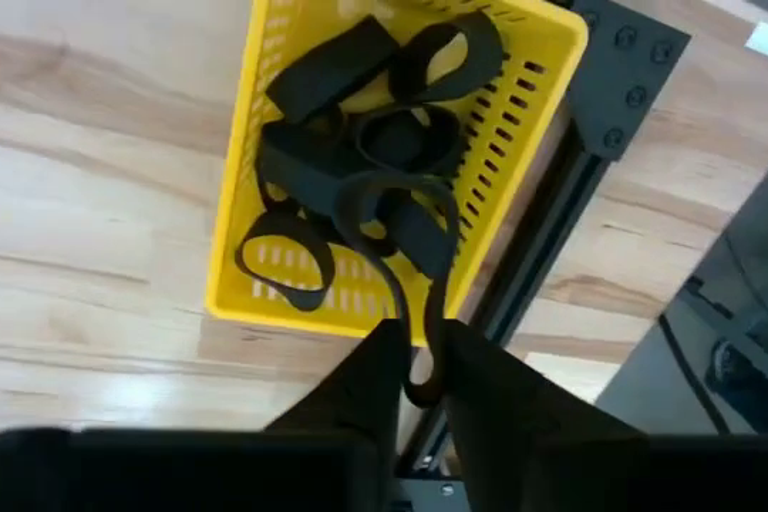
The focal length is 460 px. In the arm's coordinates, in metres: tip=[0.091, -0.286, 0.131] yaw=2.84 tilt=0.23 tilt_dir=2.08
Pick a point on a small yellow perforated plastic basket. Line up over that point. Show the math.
Small yellow perforated plastic basket: at (505, 113)
Spot straight below the gripper: (351, 156)
Error right in the picture ≈ 0.062 m
Error up in the picture ≈ 0.027 m
Picture right, in the arm's axes = (cos(yaw), sin(yaw)) = (cos(2.84), sin(2.84)) = (-0.955, 0.297)
Picture up, in the arm's axes = (-sin(yaw), cos(yaw)) = (-0.297, -0.955)
Move = error right × picture right + error up × picture up = 0.062 × (-0.955, 0.297) + 0.027 × (-0.297, -0.955) = (-0.067, -0.007) m
Goal = tip + move = (0.091, -0.286) + (-0.067, -0.007) = (0.024, -0.293) m
Length of the move = √((-0.067)² + (-0.007)²) = 0.067 m
Lined up already (within 0.02 m)? 0.067 ≥ 0.02, so no
